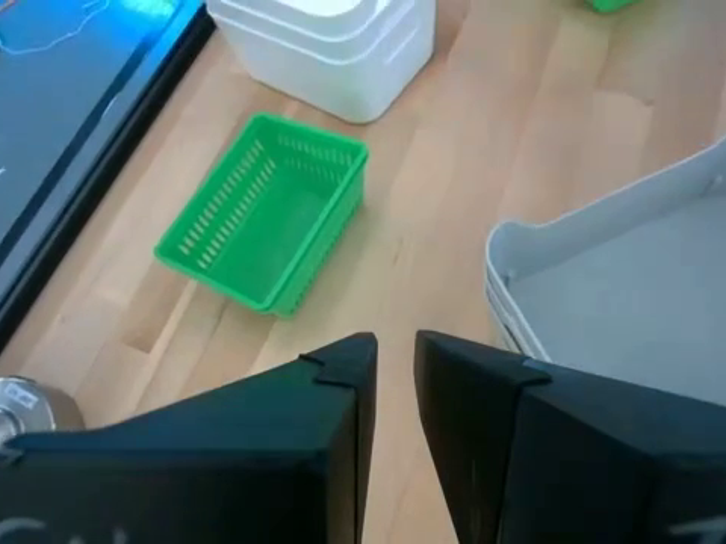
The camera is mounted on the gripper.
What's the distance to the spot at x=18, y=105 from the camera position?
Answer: 195.7 cm.
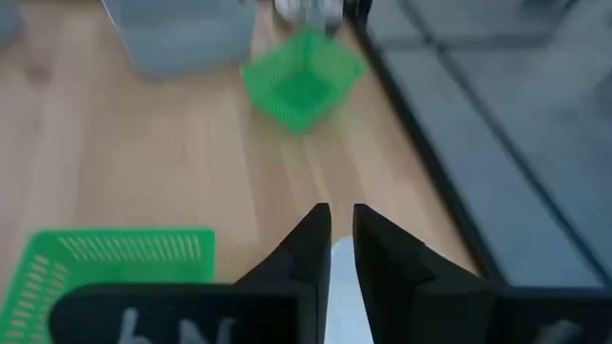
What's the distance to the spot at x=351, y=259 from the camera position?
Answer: 34.7 cm.
